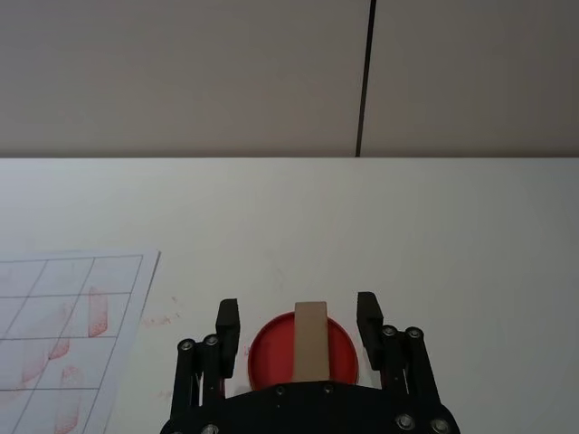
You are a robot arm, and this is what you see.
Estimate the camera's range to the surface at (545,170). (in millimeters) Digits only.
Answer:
353
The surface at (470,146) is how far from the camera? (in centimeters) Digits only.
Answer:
37.2
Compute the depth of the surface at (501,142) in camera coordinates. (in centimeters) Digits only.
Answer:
36.8
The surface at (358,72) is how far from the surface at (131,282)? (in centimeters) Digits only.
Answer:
27.0
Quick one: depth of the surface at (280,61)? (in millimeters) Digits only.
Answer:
327
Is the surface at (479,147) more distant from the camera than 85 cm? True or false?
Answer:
False.
